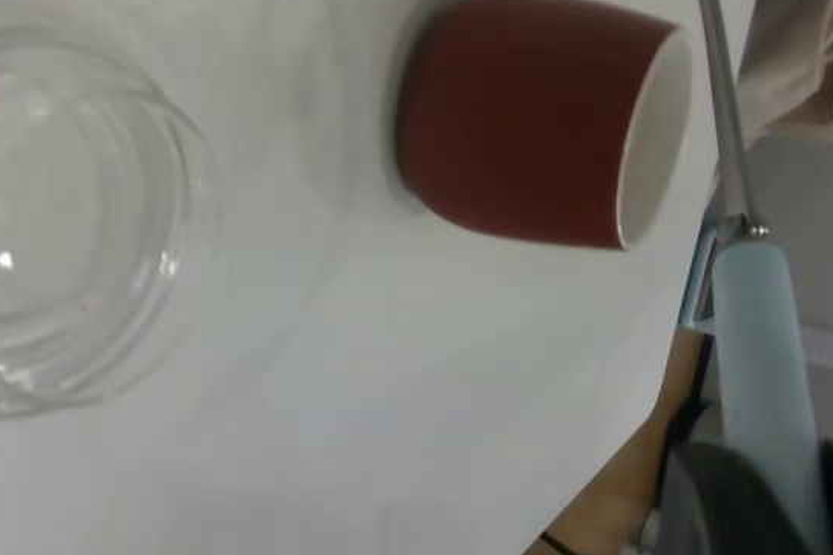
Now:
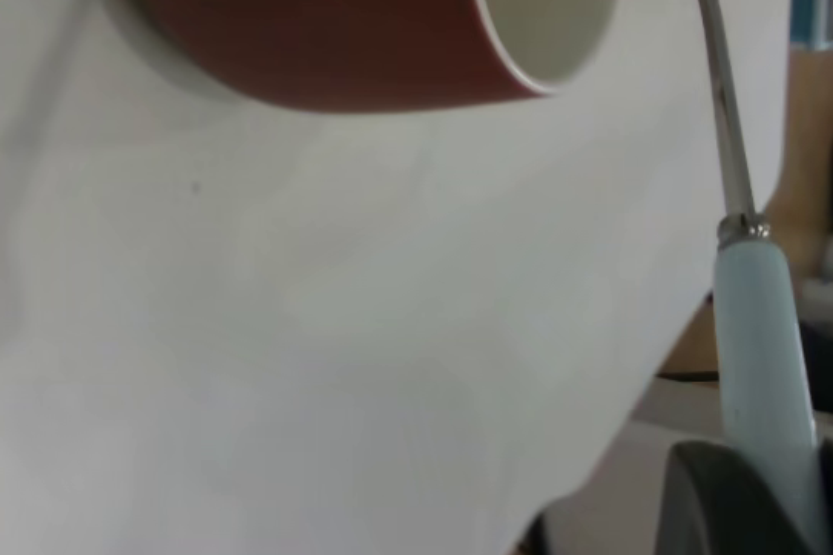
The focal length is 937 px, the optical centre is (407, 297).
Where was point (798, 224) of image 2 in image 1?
[625, 496]
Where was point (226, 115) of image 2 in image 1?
[398, 219]
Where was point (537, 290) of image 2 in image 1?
[502, 418]
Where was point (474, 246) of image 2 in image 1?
[480, 365]
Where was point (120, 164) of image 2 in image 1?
[348, 227]
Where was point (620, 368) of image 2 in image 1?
[530, 510]
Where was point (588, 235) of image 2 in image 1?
[538, 391]
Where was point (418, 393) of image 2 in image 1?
[423, 458]
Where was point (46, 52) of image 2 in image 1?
[345, 151]
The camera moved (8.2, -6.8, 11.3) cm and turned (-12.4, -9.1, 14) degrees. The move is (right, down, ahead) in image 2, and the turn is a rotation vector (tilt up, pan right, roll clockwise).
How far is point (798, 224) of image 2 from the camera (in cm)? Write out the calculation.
Match in image 1: (625, 496)
Lens distortion: small
With the camera's turn undone = (625, 496) rotated by (12.4, 9.1, -14) degrees = (802, 218)
Parallax in y = 218 - 224 = -6 px, too small to triangulate
Estimated depth ≈ 419.5 cm
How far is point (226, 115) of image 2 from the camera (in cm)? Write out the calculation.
Match in image 1: (398, 219)
Lens distortion: small
With the camera's turn undone = (398, 219) rotated by (12.4, 9.1, -14) degrees = (504, -6)
Parallax in x = 504 - 226 = 278 px
Pixels from centre = 504 - 407 = 97 px
Depth = (focal length · move right - pixels from centre · move ahead) / parallax = (937 · 8.2 - 97 · 11.3) / 278 = (7683.4 - 1096.1) / 278 = 6587.3 / 278 = 23.7 cm
